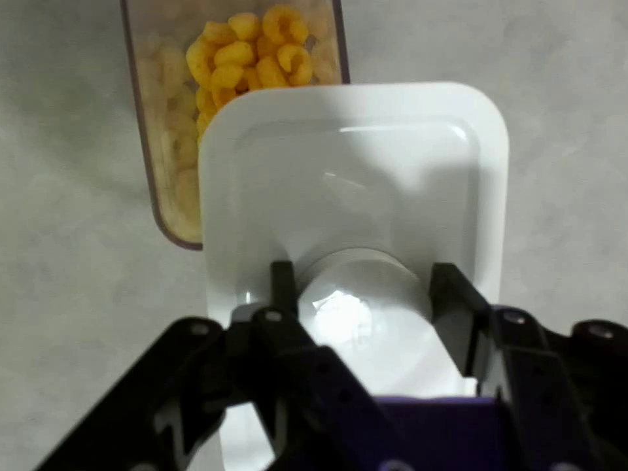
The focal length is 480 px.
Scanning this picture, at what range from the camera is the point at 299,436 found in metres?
0.089

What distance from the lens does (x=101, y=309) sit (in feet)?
1.268

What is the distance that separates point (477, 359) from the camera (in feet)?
0.449

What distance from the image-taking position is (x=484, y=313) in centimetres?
13.4

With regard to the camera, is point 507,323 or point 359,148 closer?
point 507,323

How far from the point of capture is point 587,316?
40.2 cm

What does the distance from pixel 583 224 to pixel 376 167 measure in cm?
29.2

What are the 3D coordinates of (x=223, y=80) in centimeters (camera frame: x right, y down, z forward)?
(-6.1, -10.4, 31.9)

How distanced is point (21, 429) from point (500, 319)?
16.67 inches

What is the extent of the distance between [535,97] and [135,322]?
14.38 inches

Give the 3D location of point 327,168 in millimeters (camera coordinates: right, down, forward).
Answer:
(5, -24, 171)

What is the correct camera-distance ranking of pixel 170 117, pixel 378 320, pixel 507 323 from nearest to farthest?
1. pixel 507 323
2. pixel 378 320
3. pixel 170 117

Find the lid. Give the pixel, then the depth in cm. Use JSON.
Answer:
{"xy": [345, 164], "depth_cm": 17.2}

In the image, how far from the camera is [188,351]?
10.6 cm

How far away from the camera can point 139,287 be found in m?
0.386

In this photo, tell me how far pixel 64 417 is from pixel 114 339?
8.2cm

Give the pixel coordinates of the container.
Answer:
(163, 118)

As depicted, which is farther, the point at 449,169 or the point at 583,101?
the point at 583,101

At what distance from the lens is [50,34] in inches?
14.44
